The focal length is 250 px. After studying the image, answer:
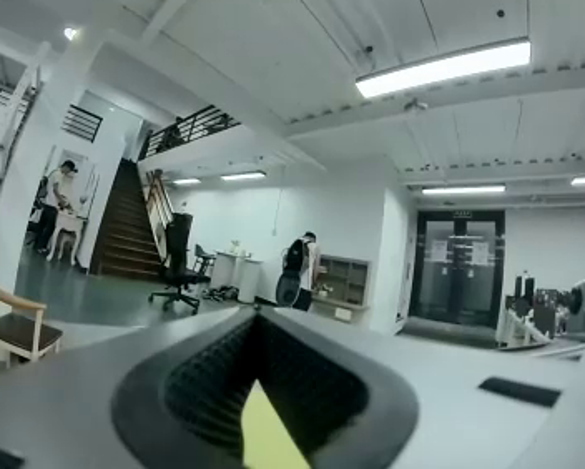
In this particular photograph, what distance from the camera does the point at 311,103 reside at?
2.46m

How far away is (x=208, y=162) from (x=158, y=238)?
1.71 metres

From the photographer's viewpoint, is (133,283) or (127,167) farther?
(127,167)

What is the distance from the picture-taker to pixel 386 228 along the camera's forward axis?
3.47 meters

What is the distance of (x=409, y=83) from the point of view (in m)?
1.44

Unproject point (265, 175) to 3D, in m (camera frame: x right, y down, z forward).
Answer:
(-0.475, -1.041, 4.323)

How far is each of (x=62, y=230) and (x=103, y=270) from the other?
34.70 inches

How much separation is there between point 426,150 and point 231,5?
2.88 metres

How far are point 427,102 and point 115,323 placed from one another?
333.8 cm

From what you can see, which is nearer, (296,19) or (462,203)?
(296,19)

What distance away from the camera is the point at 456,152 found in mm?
2989

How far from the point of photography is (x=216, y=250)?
4748mm

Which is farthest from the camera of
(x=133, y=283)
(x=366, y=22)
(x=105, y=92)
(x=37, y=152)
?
(x=105, y=92)

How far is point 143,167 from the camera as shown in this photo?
4498mm

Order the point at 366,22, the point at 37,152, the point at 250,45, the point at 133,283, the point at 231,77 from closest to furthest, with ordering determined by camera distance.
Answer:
the point at 37,152 < the point at 366,22 < the point at 250,45 < the point at 231,77 < the point at 133,283

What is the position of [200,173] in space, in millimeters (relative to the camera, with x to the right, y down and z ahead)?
(-1945, -1264, 4934)

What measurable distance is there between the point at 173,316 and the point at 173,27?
2.77 m

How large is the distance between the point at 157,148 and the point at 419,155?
494.7 cm

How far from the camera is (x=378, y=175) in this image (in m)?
3.48

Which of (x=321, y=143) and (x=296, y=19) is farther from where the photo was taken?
(x=321, y=143)

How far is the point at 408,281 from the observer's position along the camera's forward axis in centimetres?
513.1

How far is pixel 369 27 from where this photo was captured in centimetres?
139.9

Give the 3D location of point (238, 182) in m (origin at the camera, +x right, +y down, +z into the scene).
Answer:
(-1.074, -1.041, 4.841)
